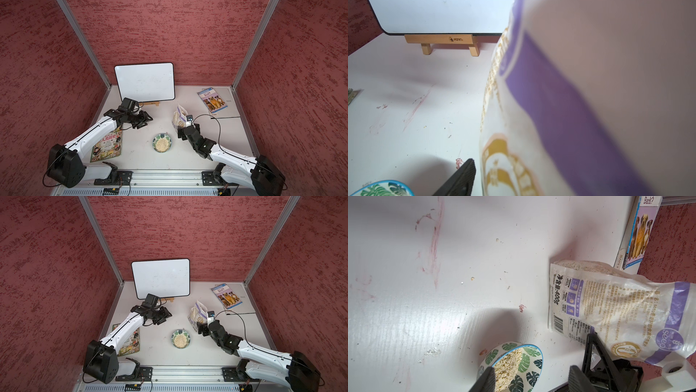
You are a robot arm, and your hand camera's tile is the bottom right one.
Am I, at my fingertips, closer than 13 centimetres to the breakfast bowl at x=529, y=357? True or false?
False.
